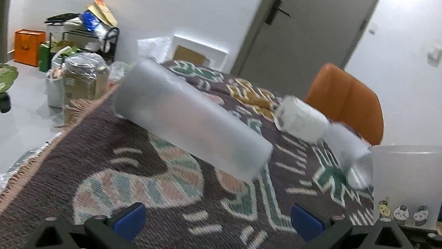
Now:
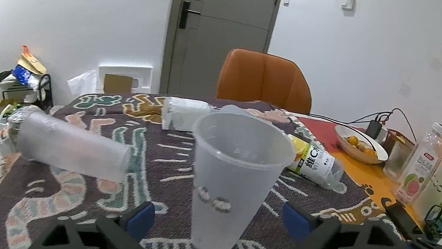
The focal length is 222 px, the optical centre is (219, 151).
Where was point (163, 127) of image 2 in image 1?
[277, 127]
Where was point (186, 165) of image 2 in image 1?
[306, 178]
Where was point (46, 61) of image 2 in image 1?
[119, 14]
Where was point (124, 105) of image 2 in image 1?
[228, 86]
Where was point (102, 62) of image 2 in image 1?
[178, 33]
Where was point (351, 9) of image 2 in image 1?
[436, 59]
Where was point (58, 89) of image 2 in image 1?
[124, 46]
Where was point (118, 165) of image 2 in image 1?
[258, 162]
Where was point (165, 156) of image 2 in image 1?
[285, 162]
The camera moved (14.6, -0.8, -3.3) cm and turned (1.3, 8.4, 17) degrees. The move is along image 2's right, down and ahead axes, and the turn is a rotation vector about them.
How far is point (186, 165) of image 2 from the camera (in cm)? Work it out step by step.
Match in image 1: (306, 178)
Lens distortion: too large to triangulate
Estimated depth ≈ 36.2 cm
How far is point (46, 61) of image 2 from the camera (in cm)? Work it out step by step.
Match in image 1: (119, 14)
Lens distortion: too large to triangulate
Estimated depth ≈ 127.3 cm
